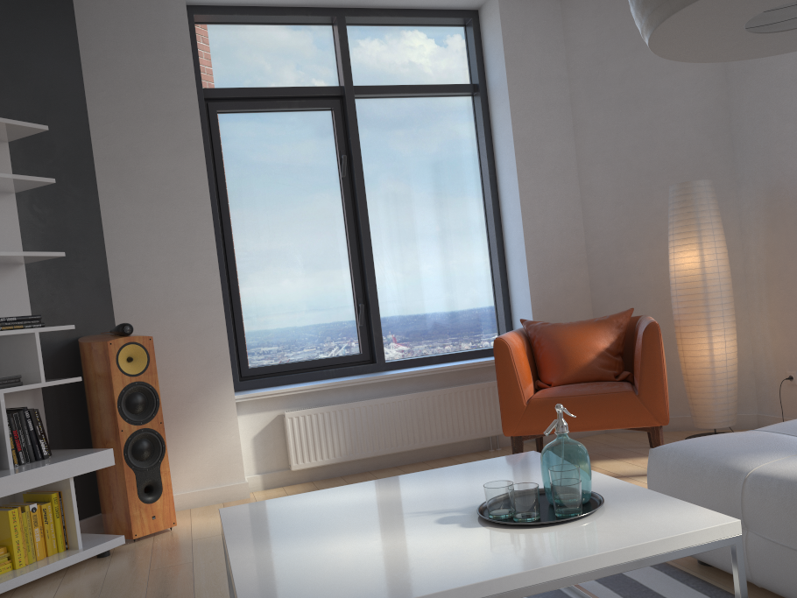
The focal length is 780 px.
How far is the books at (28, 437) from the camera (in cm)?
356.1
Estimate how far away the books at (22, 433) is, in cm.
353.0
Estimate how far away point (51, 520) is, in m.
3.546
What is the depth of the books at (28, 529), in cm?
346.1
